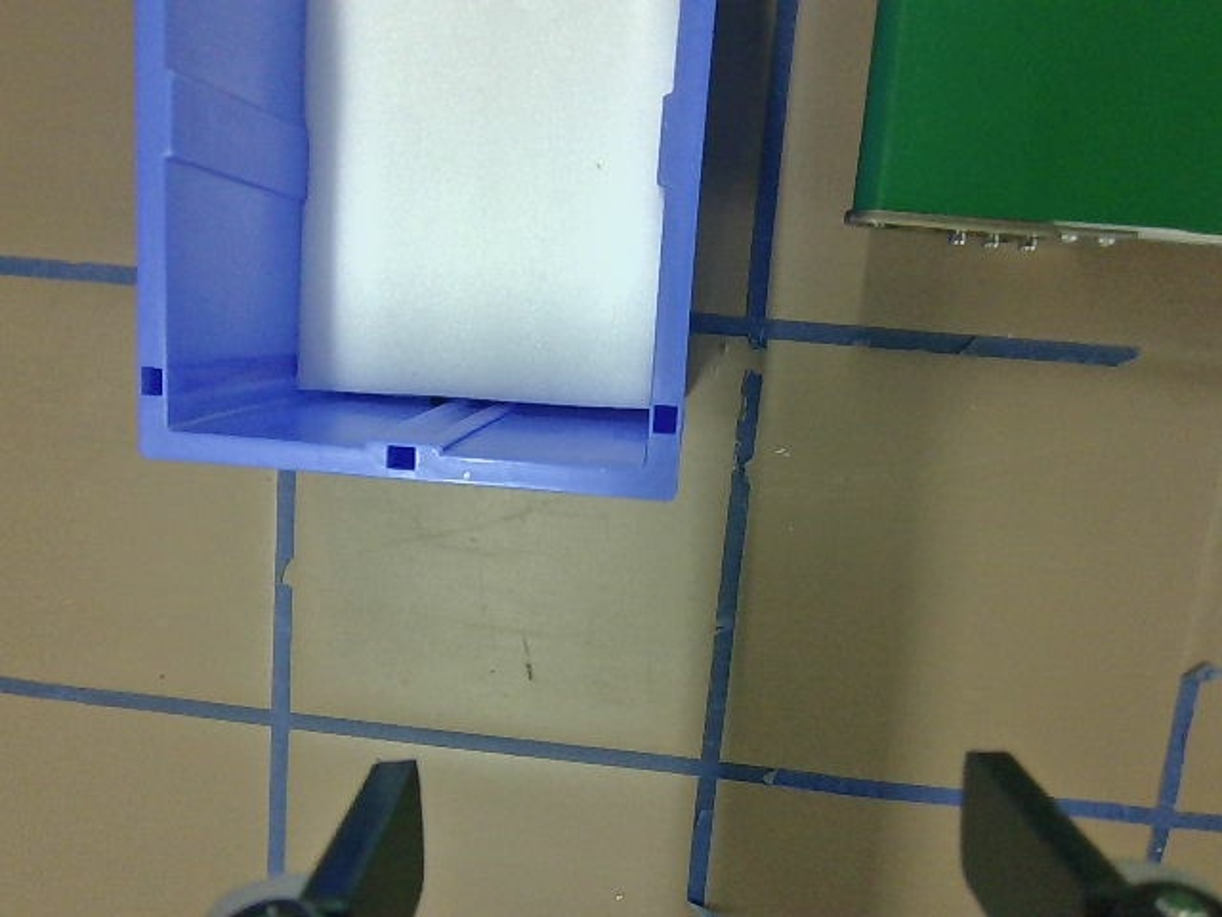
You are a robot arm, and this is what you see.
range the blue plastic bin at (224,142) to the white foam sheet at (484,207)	11.2 cm.
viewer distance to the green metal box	35.1 cm.
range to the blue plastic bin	34.7 cm.
